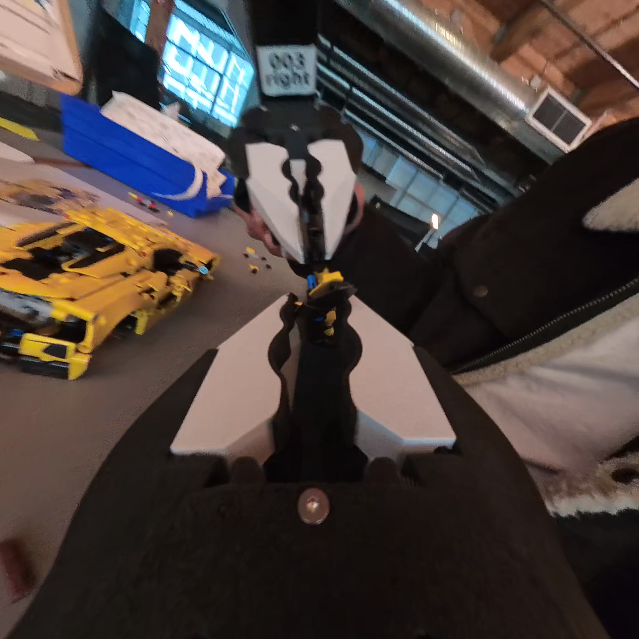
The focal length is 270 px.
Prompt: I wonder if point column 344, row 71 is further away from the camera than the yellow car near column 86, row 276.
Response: yes

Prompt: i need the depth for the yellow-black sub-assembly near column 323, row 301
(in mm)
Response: approximately 116 mm

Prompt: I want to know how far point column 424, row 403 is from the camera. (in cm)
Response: approximately 7.4 cm

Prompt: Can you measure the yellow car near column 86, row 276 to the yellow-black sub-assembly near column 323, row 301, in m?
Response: approximately 0.187 m

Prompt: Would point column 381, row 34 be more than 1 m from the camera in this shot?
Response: yes

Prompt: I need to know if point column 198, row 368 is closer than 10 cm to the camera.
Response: yes

